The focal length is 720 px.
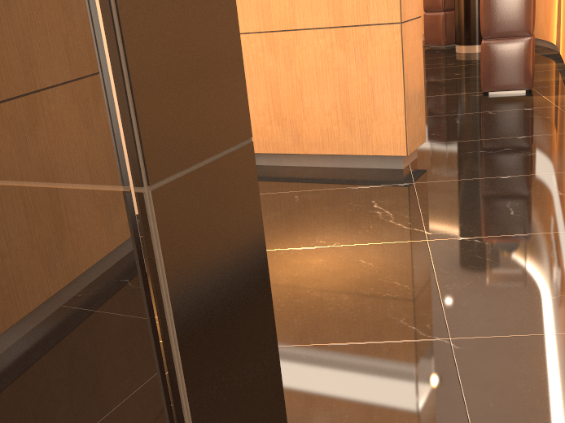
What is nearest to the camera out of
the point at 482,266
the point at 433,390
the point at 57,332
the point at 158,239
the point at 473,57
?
the point at 57,332

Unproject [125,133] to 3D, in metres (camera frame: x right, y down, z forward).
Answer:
(-0.28, -0.14, 1.32)

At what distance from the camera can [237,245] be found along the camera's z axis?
1639 millimetres

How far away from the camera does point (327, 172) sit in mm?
4894

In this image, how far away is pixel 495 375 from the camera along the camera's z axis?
7.57ft

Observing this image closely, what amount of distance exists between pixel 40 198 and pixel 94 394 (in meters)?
0.36

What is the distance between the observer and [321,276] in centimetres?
323

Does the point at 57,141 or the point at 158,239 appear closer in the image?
the point at 57,141

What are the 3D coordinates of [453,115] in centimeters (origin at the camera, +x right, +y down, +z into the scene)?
(147, -83, 626)

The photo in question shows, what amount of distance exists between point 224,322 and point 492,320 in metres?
1.41

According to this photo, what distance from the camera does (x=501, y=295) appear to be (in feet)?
9.35

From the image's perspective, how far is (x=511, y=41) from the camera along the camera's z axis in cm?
673

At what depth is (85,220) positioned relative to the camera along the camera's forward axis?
1201mm

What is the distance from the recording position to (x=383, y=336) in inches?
104

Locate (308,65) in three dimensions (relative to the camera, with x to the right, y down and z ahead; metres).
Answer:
(0.17, -0.96, 4.80)

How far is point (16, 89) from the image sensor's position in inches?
41.0

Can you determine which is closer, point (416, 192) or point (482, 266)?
point (482, 266)

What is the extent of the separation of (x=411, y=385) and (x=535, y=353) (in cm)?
46

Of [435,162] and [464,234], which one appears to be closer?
[464,234]

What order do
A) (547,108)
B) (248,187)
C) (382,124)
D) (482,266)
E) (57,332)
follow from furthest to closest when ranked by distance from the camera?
(547,108) > (382,124) > (482,266) > (248,187) > (57,332)

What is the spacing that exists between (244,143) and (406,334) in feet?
4.17

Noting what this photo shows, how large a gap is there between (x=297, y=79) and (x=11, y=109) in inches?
155

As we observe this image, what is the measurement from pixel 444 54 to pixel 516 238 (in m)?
7.28
